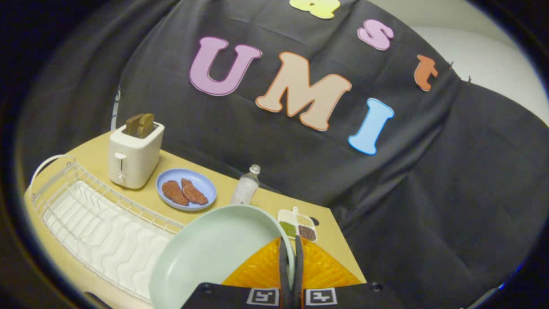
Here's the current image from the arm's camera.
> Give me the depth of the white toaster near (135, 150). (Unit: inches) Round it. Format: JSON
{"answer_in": 16}
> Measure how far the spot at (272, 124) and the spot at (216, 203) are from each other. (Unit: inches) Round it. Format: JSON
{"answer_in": 18}
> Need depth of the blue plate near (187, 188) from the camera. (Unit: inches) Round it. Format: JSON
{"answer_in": 22}
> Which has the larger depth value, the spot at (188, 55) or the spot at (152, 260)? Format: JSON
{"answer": "spot at (188, 55)"}
